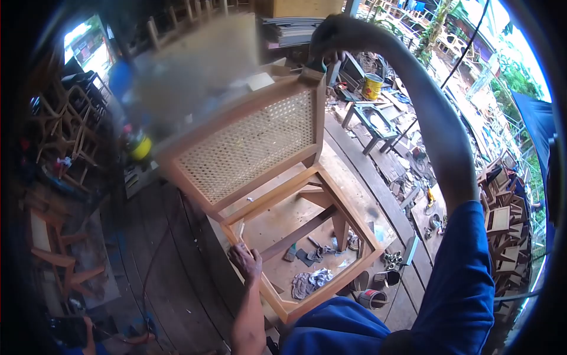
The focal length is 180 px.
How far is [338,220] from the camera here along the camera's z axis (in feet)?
2.764

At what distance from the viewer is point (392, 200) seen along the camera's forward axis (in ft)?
5.494

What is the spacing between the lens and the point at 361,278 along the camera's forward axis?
1.220m

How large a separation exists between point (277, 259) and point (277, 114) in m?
0.885

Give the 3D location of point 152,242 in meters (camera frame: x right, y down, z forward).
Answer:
(-1.385, 0.641, 1.458)

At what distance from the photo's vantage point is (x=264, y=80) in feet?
3.773

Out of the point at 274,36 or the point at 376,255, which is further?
the point at 274,36

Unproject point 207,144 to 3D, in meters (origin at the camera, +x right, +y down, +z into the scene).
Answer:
(-0.183, -0.087, 0.398)

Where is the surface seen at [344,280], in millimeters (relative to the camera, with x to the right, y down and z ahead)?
(231, 377, 591)

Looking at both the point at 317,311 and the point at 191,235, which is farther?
the point at 191,235

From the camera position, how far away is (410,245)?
1410 mm

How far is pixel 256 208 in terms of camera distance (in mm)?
701

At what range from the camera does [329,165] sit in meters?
1.311

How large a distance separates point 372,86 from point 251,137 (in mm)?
2907

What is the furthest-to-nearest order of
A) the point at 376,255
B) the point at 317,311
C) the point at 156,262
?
the point at 156,262 > the point at 376,255 > the point at 317,311

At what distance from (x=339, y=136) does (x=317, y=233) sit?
4.121 feet

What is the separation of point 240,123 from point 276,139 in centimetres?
13.9

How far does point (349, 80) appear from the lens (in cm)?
219.2

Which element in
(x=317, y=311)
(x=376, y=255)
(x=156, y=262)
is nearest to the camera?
(x=317, y=311)

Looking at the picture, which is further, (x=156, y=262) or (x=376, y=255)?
(x=156, y=262)

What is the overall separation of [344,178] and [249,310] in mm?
1054

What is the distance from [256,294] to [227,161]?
0.405 meters

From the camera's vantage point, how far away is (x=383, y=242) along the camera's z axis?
109.2 cm
